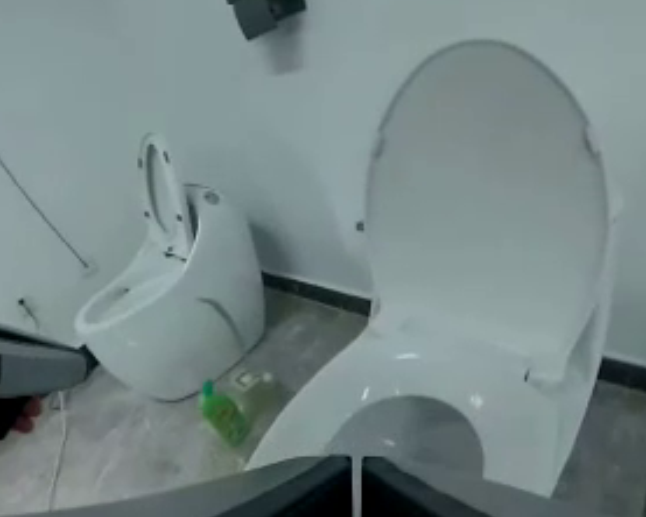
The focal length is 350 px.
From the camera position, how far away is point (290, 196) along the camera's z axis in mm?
1212

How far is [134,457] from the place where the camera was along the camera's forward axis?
98.7cm

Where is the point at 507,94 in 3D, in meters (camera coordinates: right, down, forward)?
(0.211, -0.197, 0.364)

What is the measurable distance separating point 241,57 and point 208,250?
60.3 centimetres

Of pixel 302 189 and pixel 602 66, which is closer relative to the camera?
pixel 602 66

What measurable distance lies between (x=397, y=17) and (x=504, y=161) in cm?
47.7

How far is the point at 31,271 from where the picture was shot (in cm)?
136.9

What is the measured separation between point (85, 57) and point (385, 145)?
65.39 inches

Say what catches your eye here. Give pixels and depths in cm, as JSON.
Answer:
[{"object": "toilet", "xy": [483, 250], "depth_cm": 44.6}]

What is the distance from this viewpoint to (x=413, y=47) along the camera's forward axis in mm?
674

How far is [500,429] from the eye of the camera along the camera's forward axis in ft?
1.19

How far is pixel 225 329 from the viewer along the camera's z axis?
3.760ft

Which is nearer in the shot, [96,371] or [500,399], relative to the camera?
[500,399]

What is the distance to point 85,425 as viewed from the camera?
1180mm

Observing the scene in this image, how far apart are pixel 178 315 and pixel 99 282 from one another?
2.884 ft

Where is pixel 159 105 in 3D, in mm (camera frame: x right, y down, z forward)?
(-746, -700, 1497)

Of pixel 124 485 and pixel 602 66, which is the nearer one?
pixel 602 66

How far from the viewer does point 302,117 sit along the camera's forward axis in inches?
38.86
